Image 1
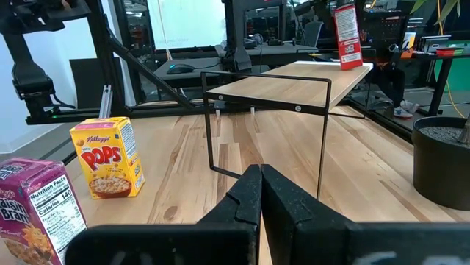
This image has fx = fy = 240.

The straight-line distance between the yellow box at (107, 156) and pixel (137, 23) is 139.5 inches.
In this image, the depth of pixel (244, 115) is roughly 28.4 inches.
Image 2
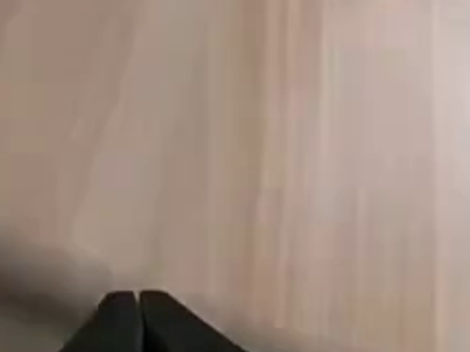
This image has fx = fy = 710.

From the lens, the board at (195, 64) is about 7.5 inches away.
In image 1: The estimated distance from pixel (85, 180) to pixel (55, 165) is 8.6 inches.
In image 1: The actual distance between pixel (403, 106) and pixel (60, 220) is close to 143.2 inches.
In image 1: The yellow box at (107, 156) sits 13.9 inches from the camera.
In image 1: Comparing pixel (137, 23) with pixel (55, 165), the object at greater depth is pixel (137, 23).
